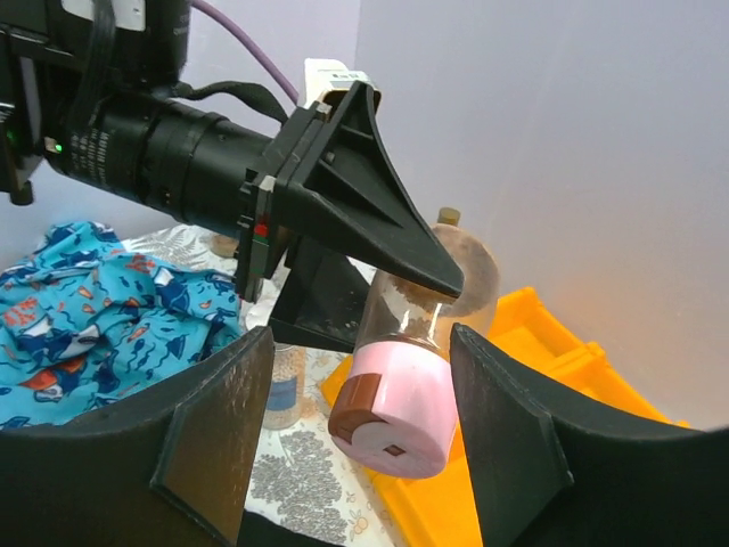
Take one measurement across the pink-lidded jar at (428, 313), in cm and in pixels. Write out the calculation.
Actual span ~ 11.6 cm
Edges: (378, 471), (456, 226)
Span in the image = sqrt((456 - 378)**2 + (471 - 226)**2) = 257 px
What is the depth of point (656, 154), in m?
0.503
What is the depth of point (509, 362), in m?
0.107
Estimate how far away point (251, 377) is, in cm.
11.9
